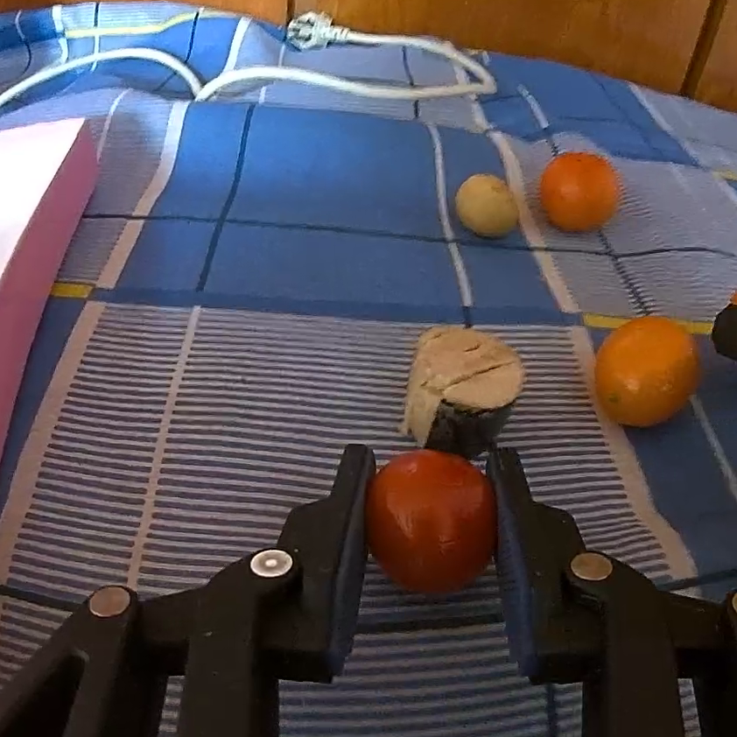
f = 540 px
First claim: the small yellow fruit at pixel (x=487, y=206) is not nearer the camera than the red tomato at pixel (x=431, y=520). Second claim: the red tomato at pixel (x=431, y=520) is not nearer the camera than the small yellow fruit at pixel (x=487, y=206). Which is accurate, the first claim or the second claim? Answer: The first claim.
If you read the photo like a line of Hebrew text, does the small yellow fruit at pixel (x=487, y=206) come after or before the middle? Answer: Before.
